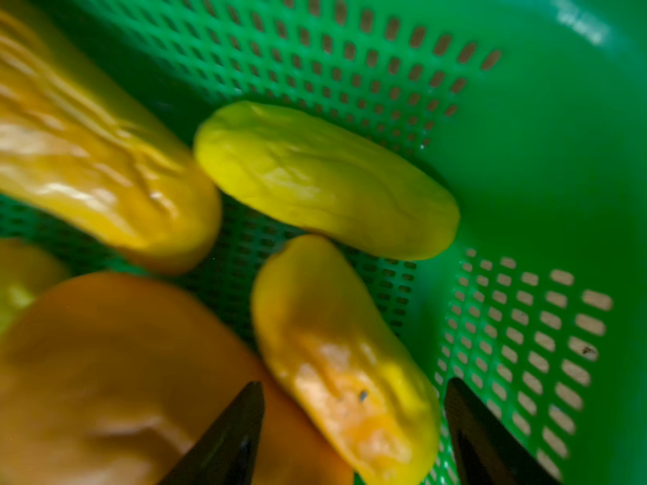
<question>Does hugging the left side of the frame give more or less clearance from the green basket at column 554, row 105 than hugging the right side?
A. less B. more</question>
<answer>B</answer>
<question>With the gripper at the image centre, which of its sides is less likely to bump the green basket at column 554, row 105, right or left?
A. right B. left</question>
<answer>B</answer>
